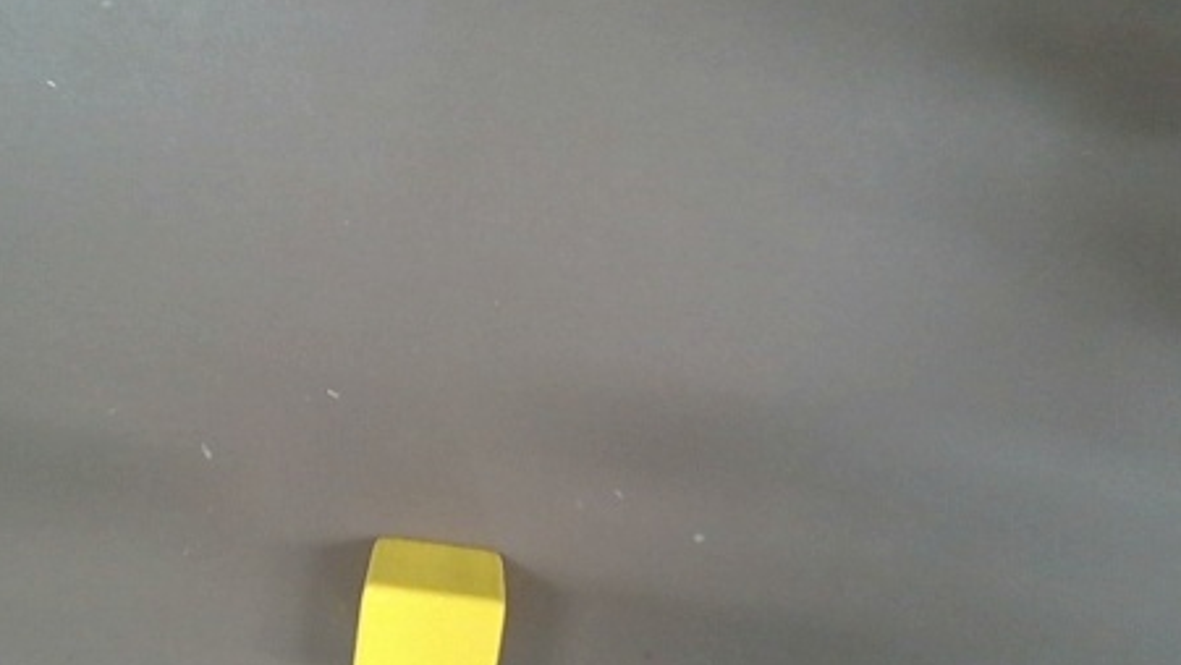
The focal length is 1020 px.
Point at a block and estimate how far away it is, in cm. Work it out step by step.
Position in the image: (430, 632)
Edge pixels: (356, 623), (501, 644)
Span in pixels = √((501 − 356)² + (644 − 623)²) = 147 px
Physical span ≈ 5.1 cm
Distance from the camera = focal length × physical span / span in pixels = 1020 × 5.1 / 147 = 35.4 cm
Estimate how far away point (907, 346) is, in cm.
37.8
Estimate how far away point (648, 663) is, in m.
0.408
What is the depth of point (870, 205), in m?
0.367
